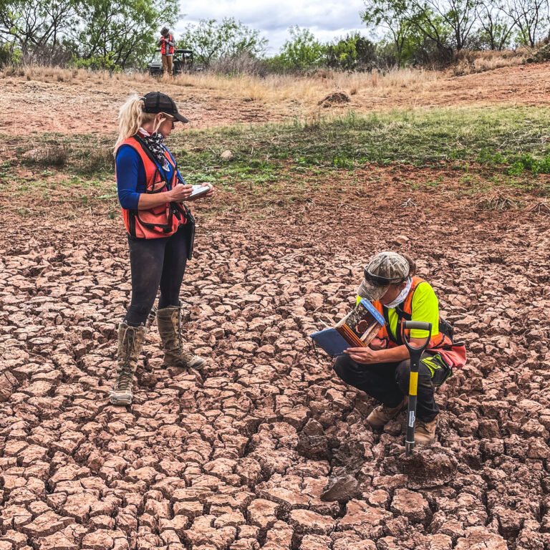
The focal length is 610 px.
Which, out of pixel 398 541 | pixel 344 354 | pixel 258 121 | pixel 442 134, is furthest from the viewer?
pixel 258 121

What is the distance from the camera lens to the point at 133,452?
10.5 ft

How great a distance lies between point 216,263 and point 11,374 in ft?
7.52

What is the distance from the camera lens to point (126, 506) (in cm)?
281

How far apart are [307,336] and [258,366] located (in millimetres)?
531

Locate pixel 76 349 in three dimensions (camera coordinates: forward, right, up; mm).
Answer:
(4160, -1358, -508)

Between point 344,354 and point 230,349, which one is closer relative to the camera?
point 344,354

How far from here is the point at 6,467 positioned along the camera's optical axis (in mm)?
3027

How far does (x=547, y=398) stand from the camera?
357 cm

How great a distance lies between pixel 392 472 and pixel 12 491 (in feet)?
6.07

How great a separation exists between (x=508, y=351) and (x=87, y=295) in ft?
10.7

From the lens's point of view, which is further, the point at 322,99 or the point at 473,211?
the point at 322,99

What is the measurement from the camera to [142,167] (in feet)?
10.7

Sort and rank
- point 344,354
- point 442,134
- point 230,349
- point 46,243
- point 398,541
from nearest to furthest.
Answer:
1. point 398,541
2. point 344,354
3. point 230,349
4. point 46,243
5. point 442,134

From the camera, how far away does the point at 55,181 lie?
798cm

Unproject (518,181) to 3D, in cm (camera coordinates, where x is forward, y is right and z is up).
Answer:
(702, 282, 108)

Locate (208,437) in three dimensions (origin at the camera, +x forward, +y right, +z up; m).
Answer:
(3.34, -0.36, -0.90)

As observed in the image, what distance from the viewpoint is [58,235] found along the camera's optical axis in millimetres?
6246

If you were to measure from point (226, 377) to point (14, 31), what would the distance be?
83.5ft

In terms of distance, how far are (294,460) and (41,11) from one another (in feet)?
88.6

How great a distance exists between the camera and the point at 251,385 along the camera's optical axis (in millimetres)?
3861

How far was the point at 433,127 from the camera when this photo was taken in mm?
9141

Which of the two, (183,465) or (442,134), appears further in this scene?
(442,134)
